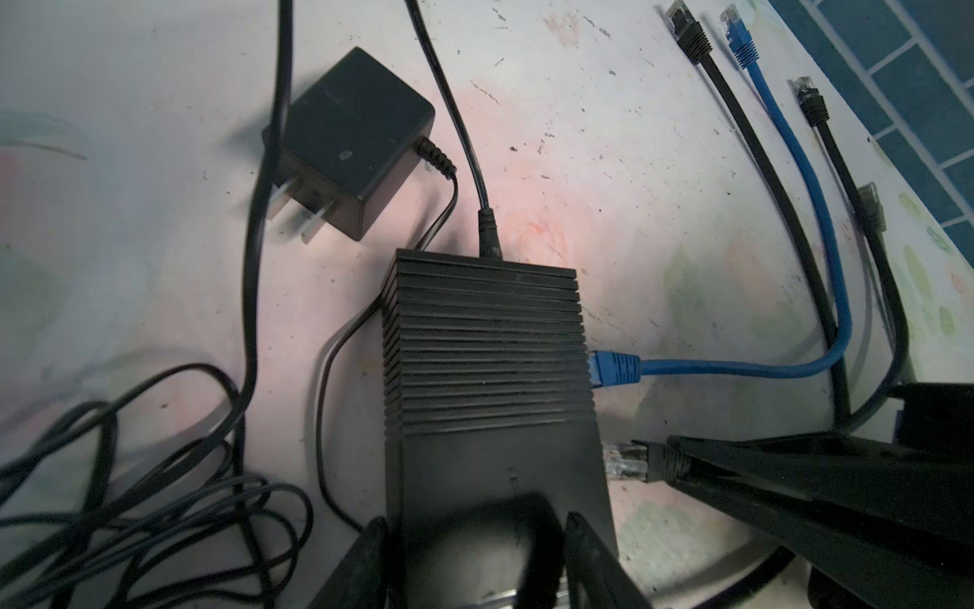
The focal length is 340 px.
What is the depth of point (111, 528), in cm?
8.4
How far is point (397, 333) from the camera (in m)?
0.096
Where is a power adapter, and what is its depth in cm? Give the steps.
Pixel: (360, 121)
Edge pixels: (301, 203), (420, 95)
Size in the image = √((420 − 301)² + (203 − 95)²) = 161 px
True size ≈ 5.5 cm
Distance = focal length × true size / size in the image = 340 × 5.5 / 161 = 11.6 cm
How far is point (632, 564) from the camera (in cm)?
13.3
